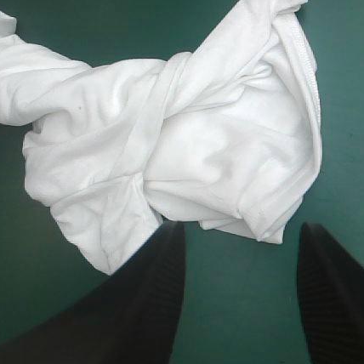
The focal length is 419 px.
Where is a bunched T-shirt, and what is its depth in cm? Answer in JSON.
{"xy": [187, 136], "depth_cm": 34.2}
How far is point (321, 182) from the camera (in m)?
0.328
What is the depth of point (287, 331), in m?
0.313
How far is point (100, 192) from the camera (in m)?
0.342
